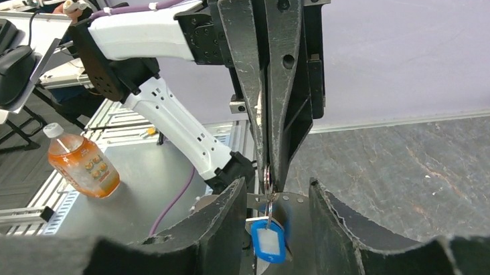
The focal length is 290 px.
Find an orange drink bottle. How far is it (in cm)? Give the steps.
Pixel: (77, 159)
Edge pixels: (45, 126), (111, 192)
Apparent size = √((111 − 45)² + (192 − 126)²) = 93 px
Physical size ≈ 19.9 cm
Distance = focal length × physical size ÷ apparent size = 290 × 19.9 ÷ 93 = 62.1 cm
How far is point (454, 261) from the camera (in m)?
0.032
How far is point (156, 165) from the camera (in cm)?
76.9
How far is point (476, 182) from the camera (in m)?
0.617
